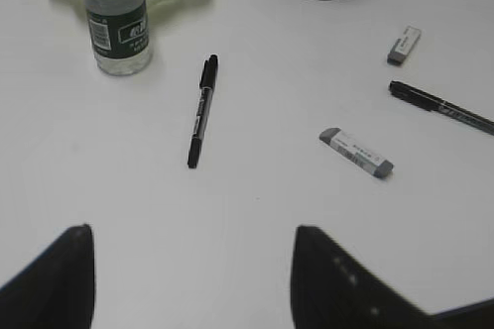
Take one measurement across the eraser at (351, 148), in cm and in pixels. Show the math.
Physical size ≈ 6.5 cm
Endpoints: (324, 130), (389, 174)
Size in pixels = √((389 − 324)² + (174 − 130)²) = 78 px
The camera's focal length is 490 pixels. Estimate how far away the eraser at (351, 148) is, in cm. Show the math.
Depth = focal length × physical size / size in pixels = 490 × 6.5 / 78 = 40.8 cm
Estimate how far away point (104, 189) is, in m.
0.412
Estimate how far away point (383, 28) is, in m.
0.534
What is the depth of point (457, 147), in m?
0.427
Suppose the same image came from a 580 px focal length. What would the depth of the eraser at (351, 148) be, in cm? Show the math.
Depth = focal length × physical size / size in pixels = 580 × 6.5 / 78 = 48.3 cm
